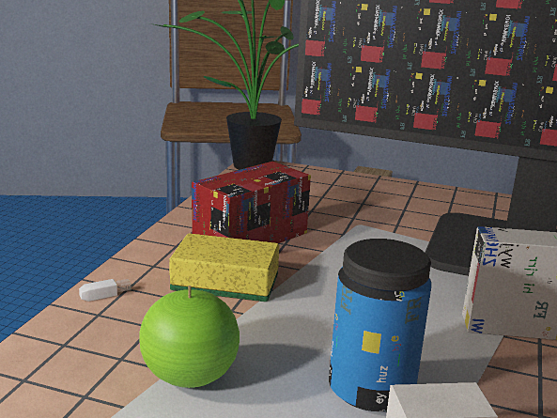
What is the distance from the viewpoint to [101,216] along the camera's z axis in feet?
8.962

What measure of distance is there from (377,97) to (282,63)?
1.720 meters

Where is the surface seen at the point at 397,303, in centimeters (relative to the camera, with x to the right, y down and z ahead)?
(8.7, 6.9, 52.4)

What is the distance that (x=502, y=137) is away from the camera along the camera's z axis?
816 mm

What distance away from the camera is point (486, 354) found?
0.652m

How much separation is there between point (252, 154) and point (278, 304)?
0.410 meters

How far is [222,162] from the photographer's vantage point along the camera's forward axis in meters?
2.919

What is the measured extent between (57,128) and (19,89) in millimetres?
201

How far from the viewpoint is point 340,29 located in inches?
32.96

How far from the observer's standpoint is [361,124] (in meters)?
0.867

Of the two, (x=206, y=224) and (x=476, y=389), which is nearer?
(x=476, y=389)

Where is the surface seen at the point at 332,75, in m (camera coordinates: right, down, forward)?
(0.065, -0.159, 0.858)

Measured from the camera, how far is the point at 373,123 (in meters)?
0.861

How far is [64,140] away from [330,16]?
2.190 metres

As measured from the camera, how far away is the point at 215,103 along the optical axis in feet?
8.394
